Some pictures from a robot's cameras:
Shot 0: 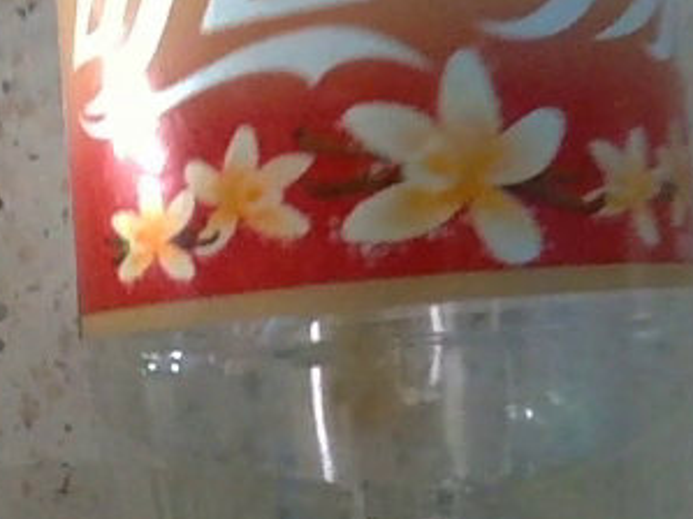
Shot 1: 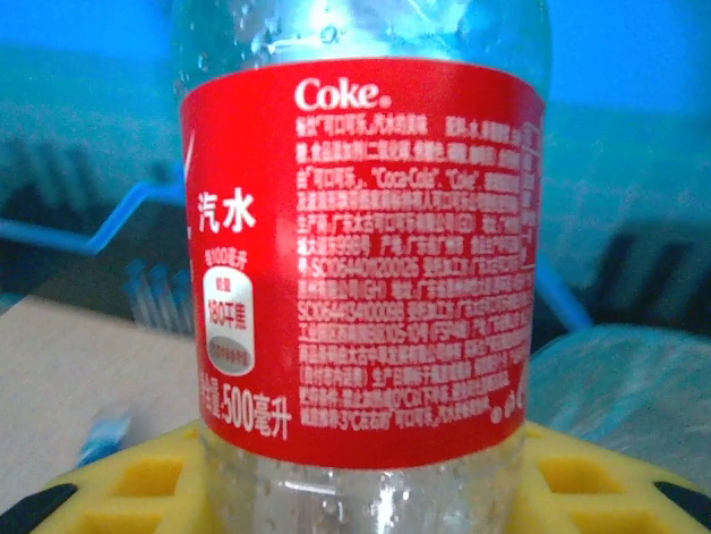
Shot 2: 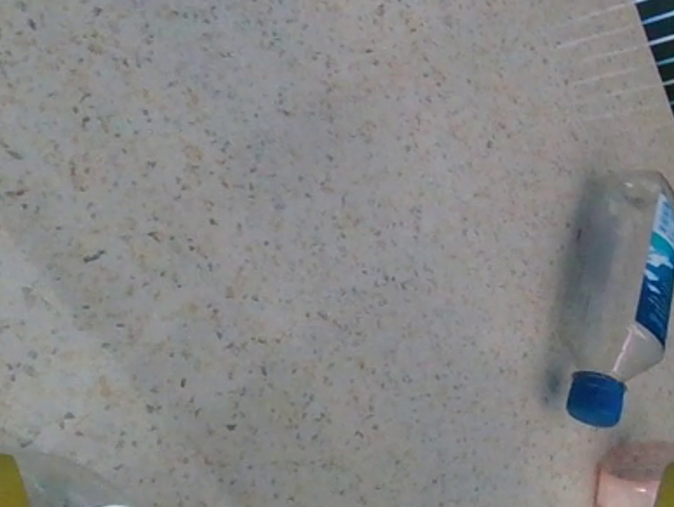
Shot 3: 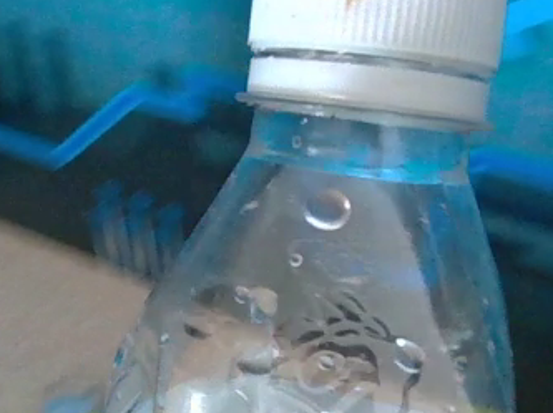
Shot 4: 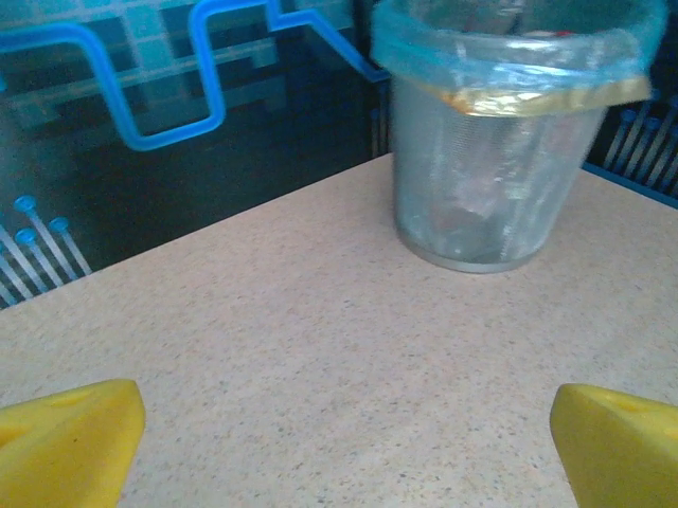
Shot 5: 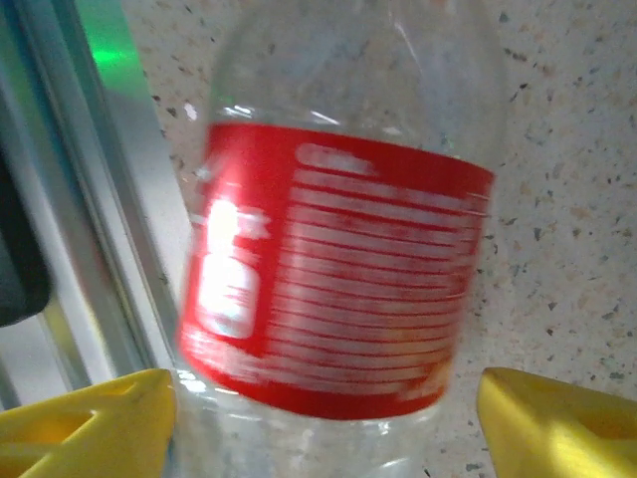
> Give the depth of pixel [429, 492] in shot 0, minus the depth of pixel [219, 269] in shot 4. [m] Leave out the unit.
-0.437
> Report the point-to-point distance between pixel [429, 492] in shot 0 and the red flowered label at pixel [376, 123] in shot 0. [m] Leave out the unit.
0.069
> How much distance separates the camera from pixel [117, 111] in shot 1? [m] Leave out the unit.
0.461
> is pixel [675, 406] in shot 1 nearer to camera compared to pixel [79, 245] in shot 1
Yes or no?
yes
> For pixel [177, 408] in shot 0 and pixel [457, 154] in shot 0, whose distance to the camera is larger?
pixel [177, 408] in shot 0
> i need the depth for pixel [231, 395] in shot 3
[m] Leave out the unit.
0.080
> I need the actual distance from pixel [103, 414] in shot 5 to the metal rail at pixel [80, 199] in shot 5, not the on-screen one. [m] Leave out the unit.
0.091
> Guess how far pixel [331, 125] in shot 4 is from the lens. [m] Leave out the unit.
0.670
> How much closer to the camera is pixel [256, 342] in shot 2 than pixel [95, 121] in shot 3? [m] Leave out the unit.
0.318
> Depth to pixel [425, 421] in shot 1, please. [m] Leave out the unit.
0.058
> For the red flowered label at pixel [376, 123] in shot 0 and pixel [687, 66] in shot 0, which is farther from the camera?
pixel [687, 66] in shot 0
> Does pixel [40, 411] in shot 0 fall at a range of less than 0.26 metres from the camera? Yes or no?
yes
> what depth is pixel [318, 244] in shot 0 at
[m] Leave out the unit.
0.067
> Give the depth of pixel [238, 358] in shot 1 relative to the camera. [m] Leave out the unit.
0.061
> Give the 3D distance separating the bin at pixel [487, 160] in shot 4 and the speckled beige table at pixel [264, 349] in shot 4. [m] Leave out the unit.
0.313
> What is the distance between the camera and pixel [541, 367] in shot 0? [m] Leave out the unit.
0.126
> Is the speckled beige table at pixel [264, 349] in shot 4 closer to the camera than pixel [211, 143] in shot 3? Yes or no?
yes
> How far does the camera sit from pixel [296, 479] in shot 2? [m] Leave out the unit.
0.288
